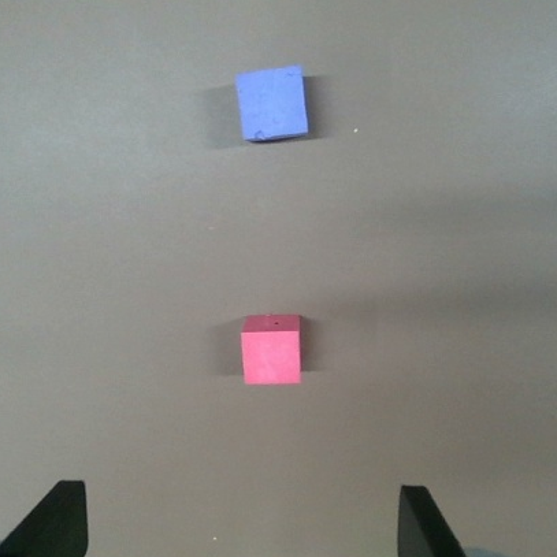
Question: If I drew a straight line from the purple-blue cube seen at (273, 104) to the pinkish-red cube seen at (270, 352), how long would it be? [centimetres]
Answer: roughly 24.4 cm

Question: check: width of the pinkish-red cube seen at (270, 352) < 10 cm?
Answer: Yes

